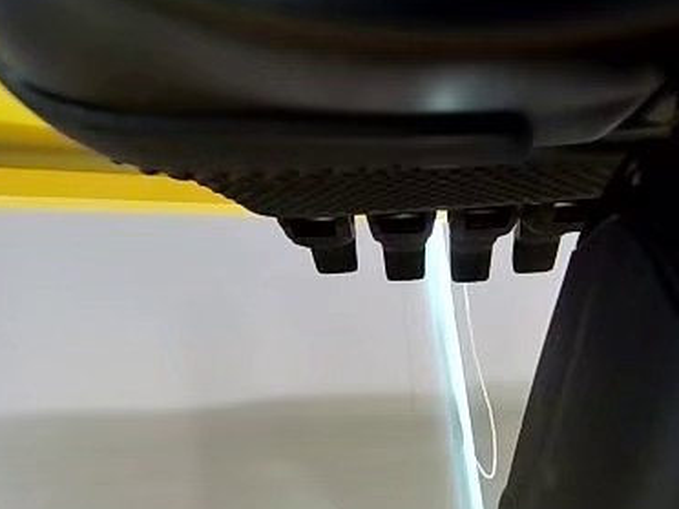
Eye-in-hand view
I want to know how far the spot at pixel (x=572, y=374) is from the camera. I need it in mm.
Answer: 68 millimetres.
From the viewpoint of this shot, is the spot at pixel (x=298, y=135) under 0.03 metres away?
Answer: No.
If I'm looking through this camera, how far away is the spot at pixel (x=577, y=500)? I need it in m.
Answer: 0.069 metres.
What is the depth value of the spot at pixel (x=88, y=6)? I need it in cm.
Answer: 5.3 centimetres.
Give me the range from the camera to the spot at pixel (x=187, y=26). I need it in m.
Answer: 0.055 metres.
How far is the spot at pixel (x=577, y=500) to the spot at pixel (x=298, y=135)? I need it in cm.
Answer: 6.0 centimetres.
